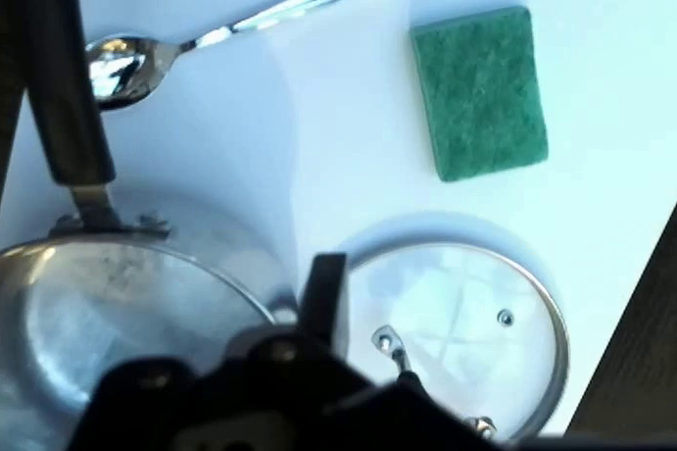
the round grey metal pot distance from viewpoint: 375 millimeters
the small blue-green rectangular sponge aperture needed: 63 millimeters
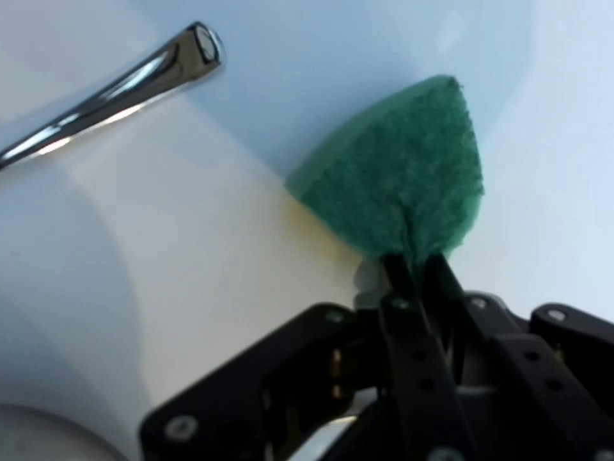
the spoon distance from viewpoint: 163 millimeters
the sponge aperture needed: 64 millimeters
